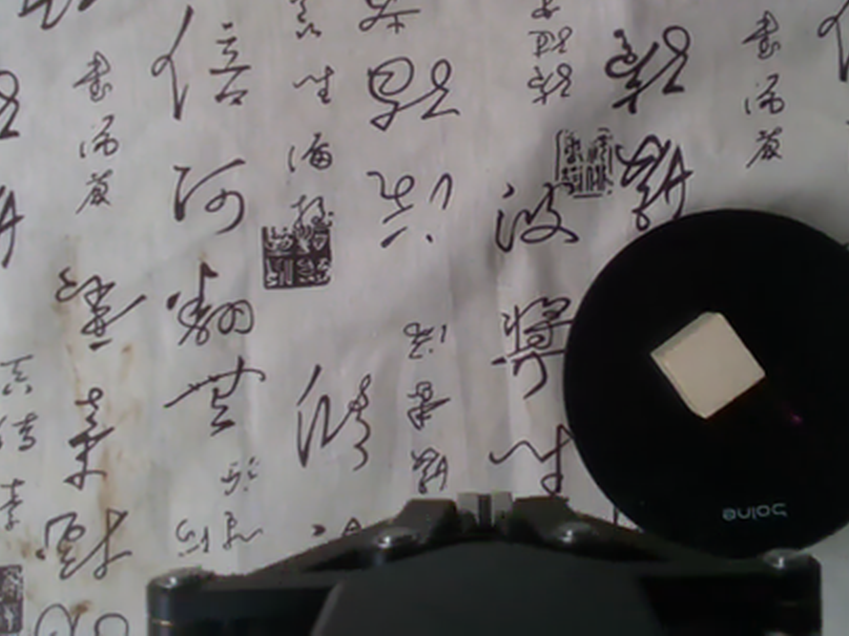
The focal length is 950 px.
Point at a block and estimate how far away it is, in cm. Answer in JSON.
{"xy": [711, 370], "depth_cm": 38.1}
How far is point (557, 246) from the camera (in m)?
0.430
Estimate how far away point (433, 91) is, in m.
0.430
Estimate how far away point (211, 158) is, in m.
0.434
